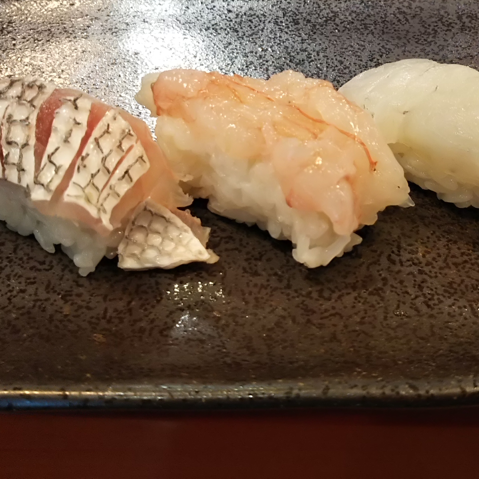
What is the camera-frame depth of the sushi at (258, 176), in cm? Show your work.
Edges: (142, 78), (411, 204)
True size across the view ≈ 7.0 cm
Size in pixels = √((411 − 142)² + (204 − 78)²) = 297 px
Focal length ≈ 700 px
Distance from the camera = focal length × true size / size in pixels = 700 × 7.0 / 297 = 16.5 cm
